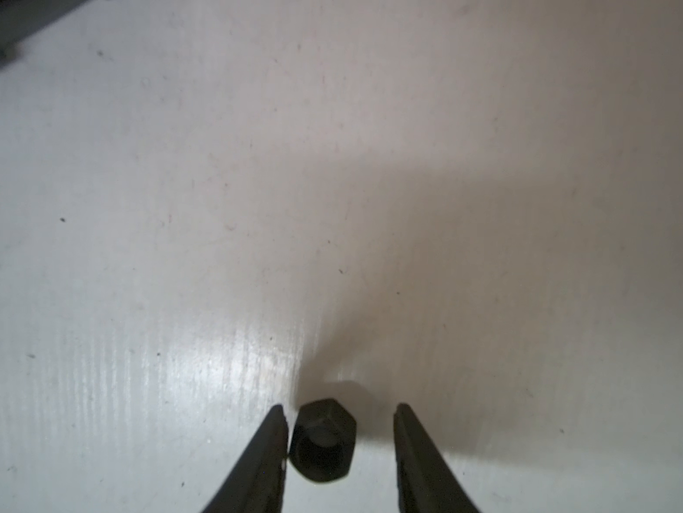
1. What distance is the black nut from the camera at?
Looks like 0.097 meters.
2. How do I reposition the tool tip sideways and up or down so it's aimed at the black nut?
Correction is 0.007 meters left and 0.006 meters down.
